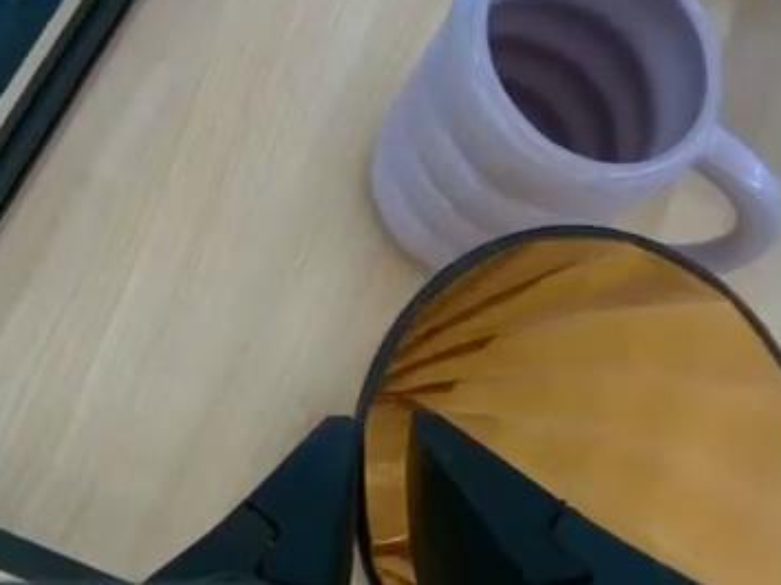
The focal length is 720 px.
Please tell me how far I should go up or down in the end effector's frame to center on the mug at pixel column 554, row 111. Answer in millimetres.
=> Up by 39 mm.
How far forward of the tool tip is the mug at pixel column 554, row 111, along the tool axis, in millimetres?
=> Approx. 172 mm.
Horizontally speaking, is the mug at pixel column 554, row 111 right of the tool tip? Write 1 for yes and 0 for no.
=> 1
